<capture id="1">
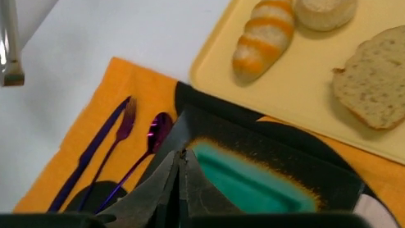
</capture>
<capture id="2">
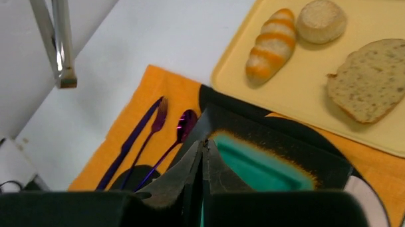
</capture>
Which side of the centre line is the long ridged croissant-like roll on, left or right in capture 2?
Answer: Right
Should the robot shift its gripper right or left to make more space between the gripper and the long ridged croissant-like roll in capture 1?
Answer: Left
